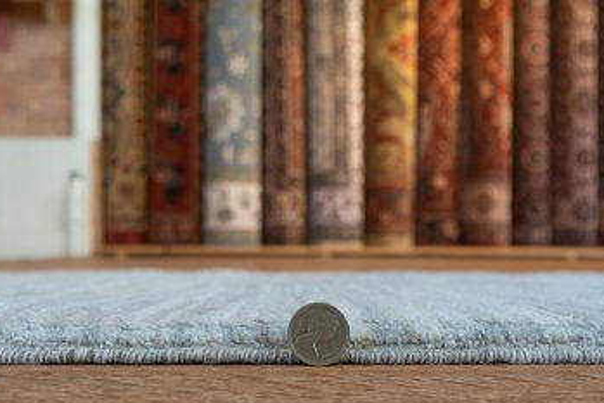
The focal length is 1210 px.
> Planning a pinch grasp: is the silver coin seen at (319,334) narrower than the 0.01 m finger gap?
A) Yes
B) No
B) No
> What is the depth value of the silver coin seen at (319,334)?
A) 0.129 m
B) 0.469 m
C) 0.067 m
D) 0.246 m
B) 0.469 m
